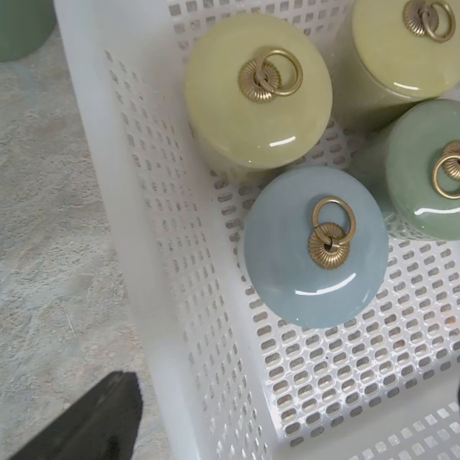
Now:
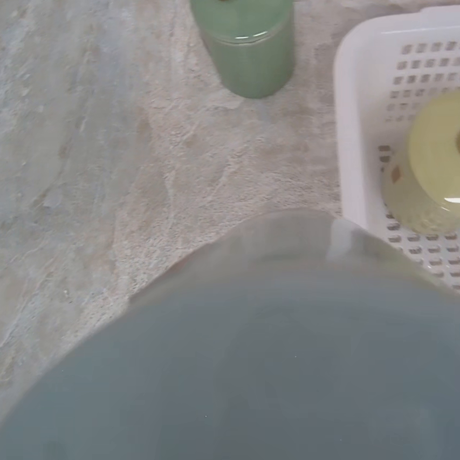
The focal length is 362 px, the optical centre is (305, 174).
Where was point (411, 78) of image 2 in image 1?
[190, 5]
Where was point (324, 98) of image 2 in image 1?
hidden
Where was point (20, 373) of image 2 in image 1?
out of view
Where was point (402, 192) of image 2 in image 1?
[201, 148]
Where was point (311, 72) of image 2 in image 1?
hidden
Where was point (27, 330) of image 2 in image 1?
out of view
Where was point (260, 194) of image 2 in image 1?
[45, 186]
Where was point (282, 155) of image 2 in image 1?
[64, 129]
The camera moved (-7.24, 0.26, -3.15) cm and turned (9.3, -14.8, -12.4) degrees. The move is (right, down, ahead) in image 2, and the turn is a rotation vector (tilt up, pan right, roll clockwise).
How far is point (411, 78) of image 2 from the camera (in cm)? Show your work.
Same point in image 1: (190, 5)
Lens distortion: small, but non-square pixels can throw off triangulation
Estimated depth ≈ 27.4 cm
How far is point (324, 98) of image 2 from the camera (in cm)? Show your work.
Same point in image 1: hidden, so can't triangulate
Estimated depth ≈ 33.7 cm
